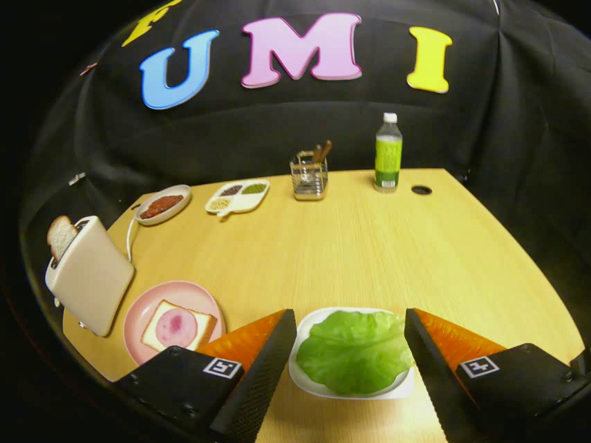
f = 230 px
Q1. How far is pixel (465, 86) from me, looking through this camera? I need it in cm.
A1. 48.1 cm

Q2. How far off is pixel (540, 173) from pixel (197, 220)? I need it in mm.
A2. 1070 mm

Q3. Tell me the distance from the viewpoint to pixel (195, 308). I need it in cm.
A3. 30.5 cm

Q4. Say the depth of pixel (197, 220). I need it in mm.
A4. 563 mm

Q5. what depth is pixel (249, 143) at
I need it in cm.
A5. 70.4 cm

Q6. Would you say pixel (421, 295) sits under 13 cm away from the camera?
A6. no

